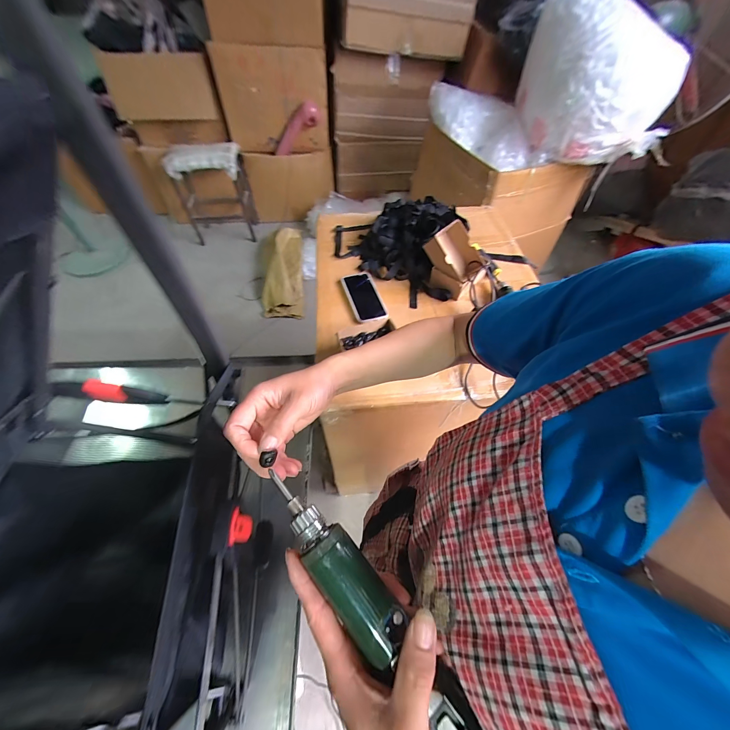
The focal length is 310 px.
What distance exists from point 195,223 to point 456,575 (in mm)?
2545

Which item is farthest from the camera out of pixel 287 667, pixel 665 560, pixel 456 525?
pixel 287 667

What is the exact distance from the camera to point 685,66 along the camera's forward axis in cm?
115.9

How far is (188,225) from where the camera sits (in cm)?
217.2

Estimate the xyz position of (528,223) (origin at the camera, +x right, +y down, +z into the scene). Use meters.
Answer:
(0.782, -0.673, 1.479)

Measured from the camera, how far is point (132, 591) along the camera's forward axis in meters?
0.433

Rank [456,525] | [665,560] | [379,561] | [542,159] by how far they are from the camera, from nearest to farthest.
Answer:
[665,560], [456,525], [379,561], [542,159]

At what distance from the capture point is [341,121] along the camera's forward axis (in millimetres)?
1855

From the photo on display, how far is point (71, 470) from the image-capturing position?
0.493m

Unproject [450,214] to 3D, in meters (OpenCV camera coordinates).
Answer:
(0.253, -0.446, 0.921)

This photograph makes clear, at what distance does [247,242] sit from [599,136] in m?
1.982

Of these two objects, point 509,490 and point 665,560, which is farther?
point 509,490

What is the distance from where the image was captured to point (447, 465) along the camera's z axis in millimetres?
277

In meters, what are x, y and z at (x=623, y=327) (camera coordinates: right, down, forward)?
(0.173, -0.025, 0.207)

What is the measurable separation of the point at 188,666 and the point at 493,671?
0.343m

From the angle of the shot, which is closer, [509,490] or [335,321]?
[509,490]

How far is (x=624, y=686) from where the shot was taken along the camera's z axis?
0.140 meters

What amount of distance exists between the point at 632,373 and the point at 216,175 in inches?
90.29

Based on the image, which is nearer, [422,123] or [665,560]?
[665,560]

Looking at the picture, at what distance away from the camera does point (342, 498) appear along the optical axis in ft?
4.296

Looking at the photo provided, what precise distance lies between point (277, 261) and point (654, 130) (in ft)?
6.011

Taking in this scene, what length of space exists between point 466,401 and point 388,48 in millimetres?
1968

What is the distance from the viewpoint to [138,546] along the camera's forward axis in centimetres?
46.5
